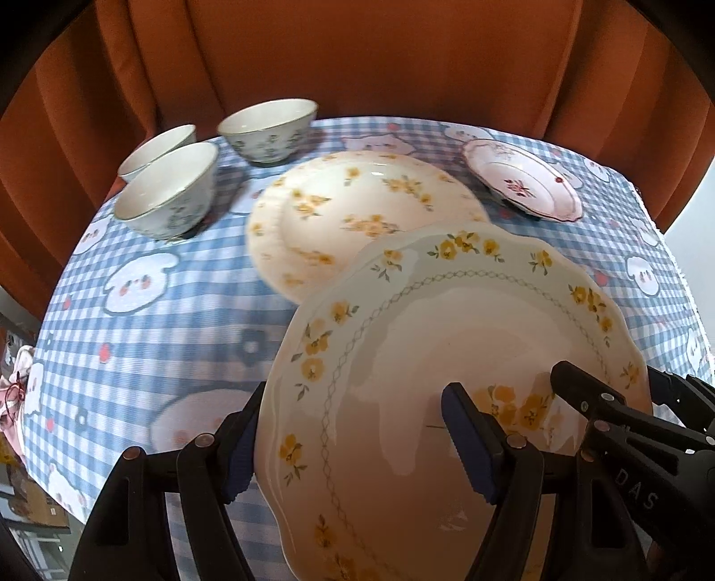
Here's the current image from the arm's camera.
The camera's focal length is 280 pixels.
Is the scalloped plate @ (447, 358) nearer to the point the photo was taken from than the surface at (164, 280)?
yes
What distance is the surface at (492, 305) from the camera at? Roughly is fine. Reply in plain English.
Roughly 139 mm.
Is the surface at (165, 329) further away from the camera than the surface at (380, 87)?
no
